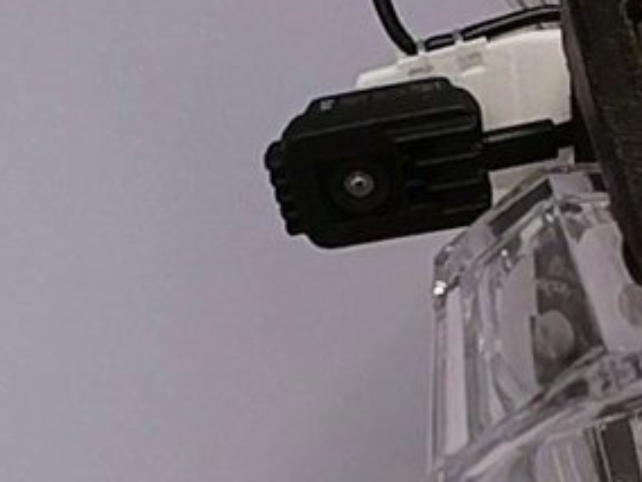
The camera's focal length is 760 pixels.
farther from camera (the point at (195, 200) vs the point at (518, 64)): the point at (195, 200)
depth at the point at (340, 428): 65cm
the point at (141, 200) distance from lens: 62cm
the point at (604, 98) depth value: 10cm
